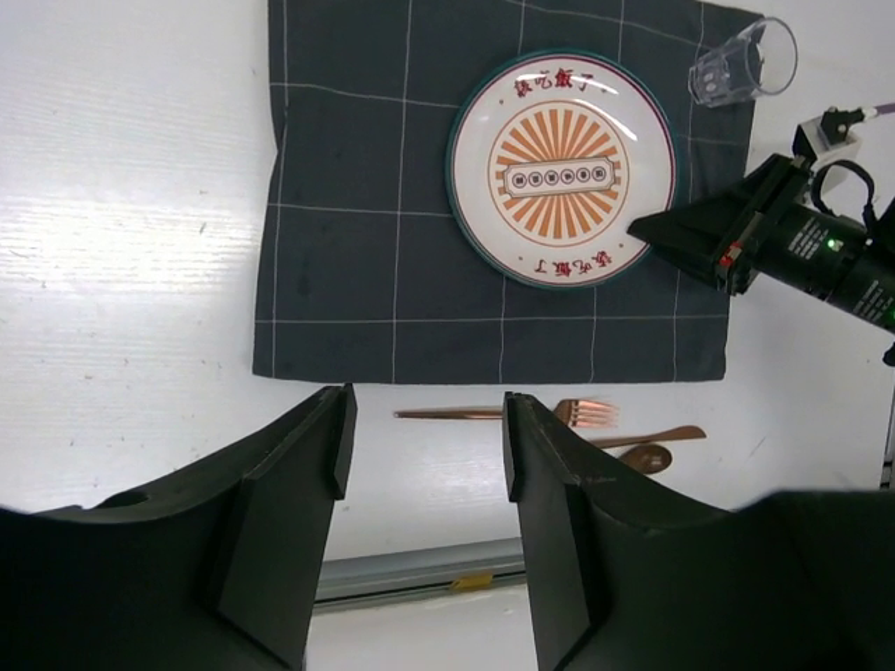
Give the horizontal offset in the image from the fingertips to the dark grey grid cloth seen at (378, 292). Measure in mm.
left 52 millimeters
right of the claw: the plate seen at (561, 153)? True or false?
true
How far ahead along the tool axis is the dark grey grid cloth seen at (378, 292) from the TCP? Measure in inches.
about 9 inches
